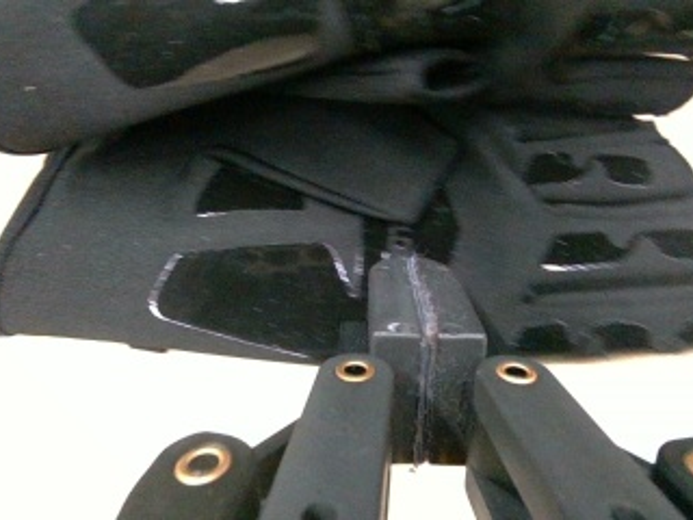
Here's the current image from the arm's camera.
(1) What's the z-distance of point (x=362, y=183) from the camera in centimetres? Format: JSON
Solution: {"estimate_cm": 12.5}
(2) With point (x=557, y=339) as zero, what's the depth of point (x=475, y=209) in centimetres? Format: JSON
Solution: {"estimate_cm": 2.1}
(3) What's the camera's distance to point (x=540, y=297) in centimetres? Format: JSON
Solution: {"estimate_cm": 10.5}
(4) distance camera point (x=471, y=209)
(in centimetres) Format: JSON
Solution: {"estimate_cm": 12.2}
